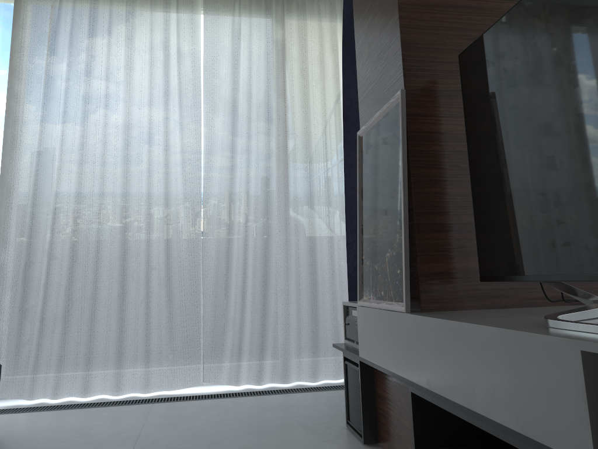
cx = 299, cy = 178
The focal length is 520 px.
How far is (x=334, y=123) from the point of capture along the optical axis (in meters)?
3.44

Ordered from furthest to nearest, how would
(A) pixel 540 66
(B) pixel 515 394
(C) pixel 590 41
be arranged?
1. (A) pixel 540 66
2. (C) pixel 590 41
3. (B) pixel 515 394

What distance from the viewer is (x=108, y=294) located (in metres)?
3.00

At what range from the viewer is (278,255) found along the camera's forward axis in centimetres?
321

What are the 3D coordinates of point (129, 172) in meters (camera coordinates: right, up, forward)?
(-1.02, 0.04, 3.09)

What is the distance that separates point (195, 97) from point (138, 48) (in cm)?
49

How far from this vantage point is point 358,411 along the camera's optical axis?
6.55 ft

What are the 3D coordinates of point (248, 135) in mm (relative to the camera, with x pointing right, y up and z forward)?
(-322, 274, 3289)

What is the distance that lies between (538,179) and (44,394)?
9.21ft

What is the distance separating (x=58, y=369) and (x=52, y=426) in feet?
1.82

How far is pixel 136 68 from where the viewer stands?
3267mm

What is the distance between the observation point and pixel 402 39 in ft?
5.63

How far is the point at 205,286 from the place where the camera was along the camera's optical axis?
10.1ft

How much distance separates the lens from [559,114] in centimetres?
117

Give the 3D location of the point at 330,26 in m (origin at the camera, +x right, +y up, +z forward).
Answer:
(0.22, 1.04, 3.54)

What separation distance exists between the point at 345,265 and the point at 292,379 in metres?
0.75

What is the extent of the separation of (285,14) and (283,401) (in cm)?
244

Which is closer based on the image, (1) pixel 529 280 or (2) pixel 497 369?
(2) pixel 497 369

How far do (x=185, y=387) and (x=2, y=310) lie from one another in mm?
1101

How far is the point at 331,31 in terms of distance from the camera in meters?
3.53

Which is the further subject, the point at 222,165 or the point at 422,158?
the point at 222,165

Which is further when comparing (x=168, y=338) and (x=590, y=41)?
(x=168, y=338)

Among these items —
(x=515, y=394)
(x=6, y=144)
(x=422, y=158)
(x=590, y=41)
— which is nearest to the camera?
(x=515, y=394)
